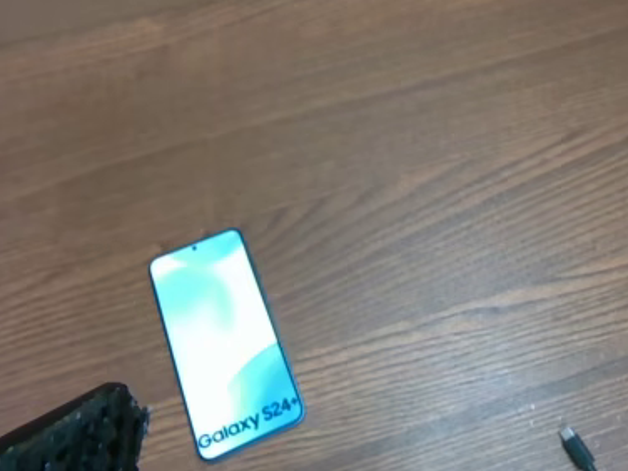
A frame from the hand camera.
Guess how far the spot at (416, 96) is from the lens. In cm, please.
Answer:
48.6 centimeters
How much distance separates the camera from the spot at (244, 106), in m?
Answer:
0.506 meters
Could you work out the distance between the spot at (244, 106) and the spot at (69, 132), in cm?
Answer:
15.6 centimeters
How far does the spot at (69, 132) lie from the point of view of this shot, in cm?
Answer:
51.8 centimeters
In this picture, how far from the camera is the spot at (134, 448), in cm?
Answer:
10.3 centimeters
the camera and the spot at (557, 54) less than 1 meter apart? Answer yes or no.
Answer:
yes
